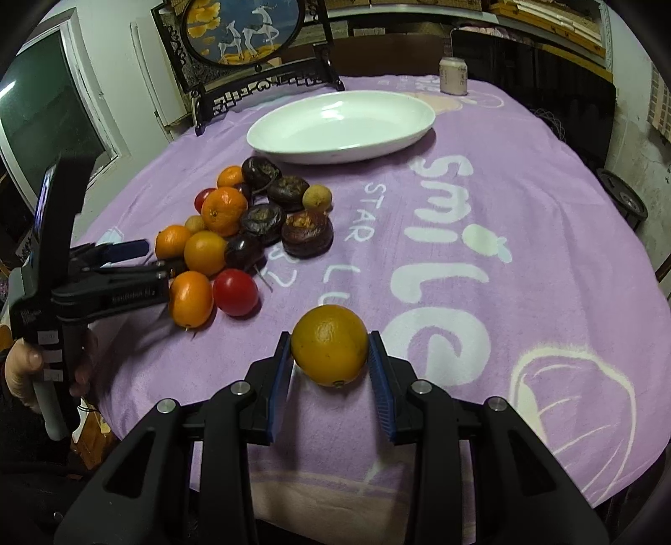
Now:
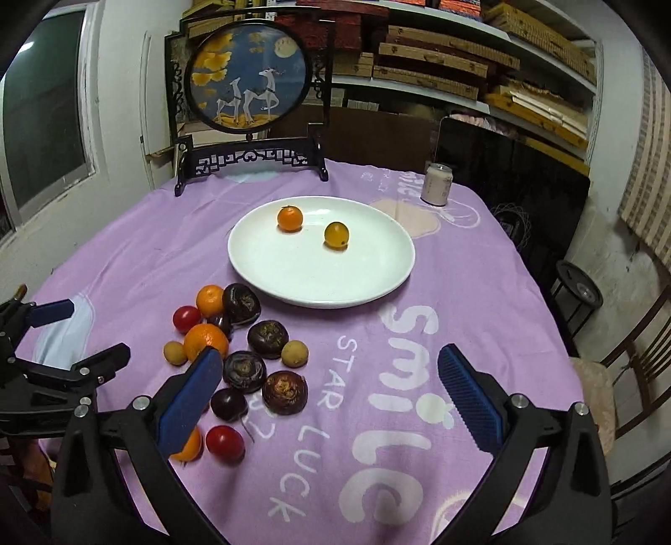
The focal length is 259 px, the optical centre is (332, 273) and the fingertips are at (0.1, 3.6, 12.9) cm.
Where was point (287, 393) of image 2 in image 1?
[307, 226]
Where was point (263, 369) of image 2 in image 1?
[281, 213]
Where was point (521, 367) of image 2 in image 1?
[573, 213]
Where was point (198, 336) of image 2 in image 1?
[215, 195]
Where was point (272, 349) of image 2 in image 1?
[293, 199]
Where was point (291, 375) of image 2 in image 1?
[312, 211]
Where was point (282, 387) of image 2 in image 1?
[302, 222]
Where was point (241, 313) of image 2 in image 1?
[261, 178]
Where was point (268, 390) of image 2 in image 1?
[286, 229]
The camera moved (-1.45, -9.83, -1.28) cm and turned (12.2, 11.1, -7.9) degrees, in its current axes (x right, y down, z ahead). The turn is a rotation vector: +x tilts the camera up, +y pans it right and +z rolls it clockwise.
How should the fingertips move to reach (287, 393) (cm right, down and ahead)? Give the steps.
Same point in image 1: (307, 226)
Lens distortion: too large to triangulate
Depth ≈ 19.5 cm
Right of the camera ≈ -3.7 cm
Down from the camera ≈ 9.9 cm
Offset = (right, down, depth) − fingertips = (-3.7, 9.9, 19.5) − (0.1, 3.6, 12.9) = (-3.8, 6.3, 6.6) cm
Between the fingers? no
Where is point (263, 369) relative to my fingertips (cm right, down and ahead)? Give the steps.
Same point in image 1: (281, 213)
Lens distortion: too large to triangulate
Depth ≈ 21.2 cm
Right of the camera ≈ -6.1 cm
Down from the camera ≈ 8.5 cm
Offset = (right, down, depth) − fingertips = (-6.1, 8.5, 21.2) − (0.1, 3.6, 12.9) = (-6.2, 4.9, 8.3) cm
Between the fingers? no
